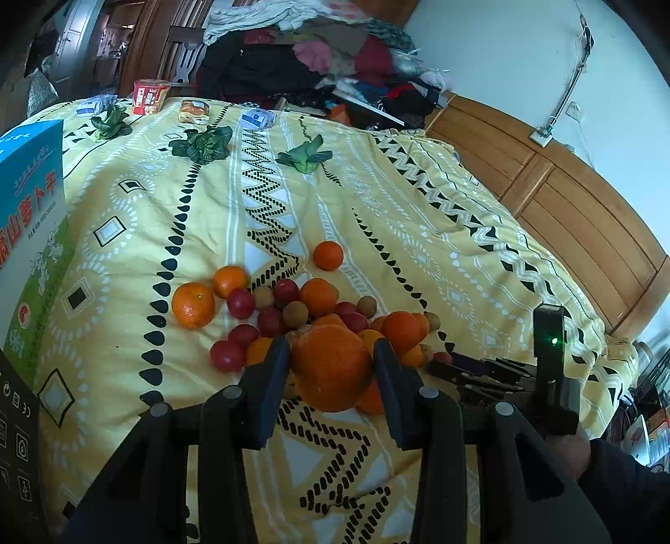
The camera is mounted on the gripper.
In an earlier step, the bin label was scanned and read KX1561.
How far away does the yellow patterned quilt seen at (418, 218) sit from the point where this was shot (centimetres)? roughly 59.5 centimetres
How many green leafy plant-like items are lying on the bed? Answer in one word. Three
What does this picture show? A black gripper is reaching toward a pile of oranges and other small round fruit on a bed with a yellow patterned cover.
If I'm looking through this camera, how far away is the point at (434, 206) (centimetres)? roughly 65.8 centimetres
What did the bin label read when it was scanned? The bin label read KX1561.
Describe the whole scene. A bed with a yellow patterned cover holds a pile of orange, dark red and brownish round fruit, with green leafy items and small packages farther back. Black gripper fingers reach in from the bottom, and another black device is held by a hand on the right. A wooden headboard stands along the right side, and a heap of clothes is piled behind the bed.
